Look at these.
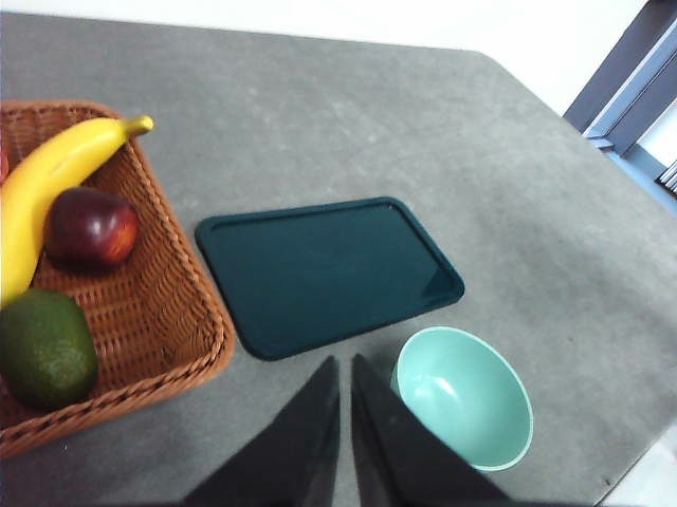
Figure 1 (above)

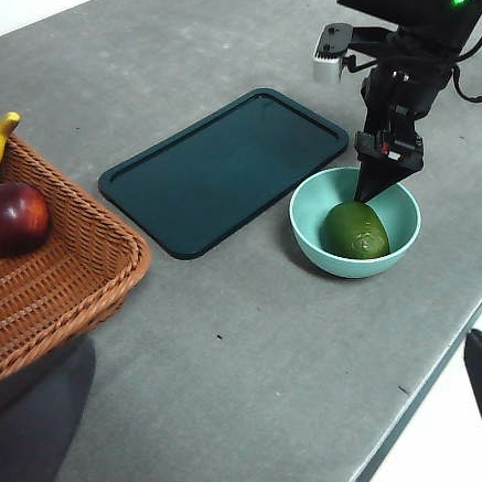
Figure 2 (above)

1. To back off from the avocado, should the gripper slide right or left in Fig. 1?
Right
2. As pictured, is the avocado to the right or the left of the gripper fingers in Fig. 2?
Right
